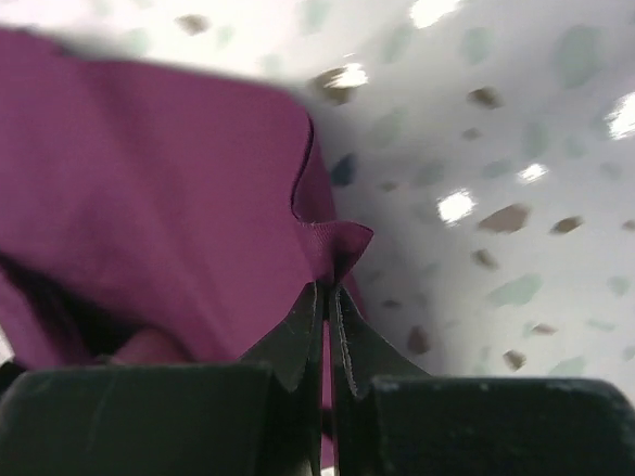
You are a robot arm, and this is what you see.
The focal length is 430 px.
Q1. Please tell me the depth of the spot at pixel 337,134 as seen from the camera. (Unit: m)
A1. Approx. 0.186 m

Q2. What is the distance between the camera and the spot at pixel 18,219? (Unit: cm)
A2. Approx. 35.1 cm

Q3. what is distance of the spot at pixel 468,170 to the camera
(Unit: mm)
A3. Approx. 168 mm

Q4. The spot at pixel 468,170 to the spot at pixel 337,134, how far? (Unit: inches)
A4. Approx. 2.3 in

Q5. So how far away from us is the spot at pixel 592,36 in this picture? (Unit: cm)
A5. Approx. 12.9 cm

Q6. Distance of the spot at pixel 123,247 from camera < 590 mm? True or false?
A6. True

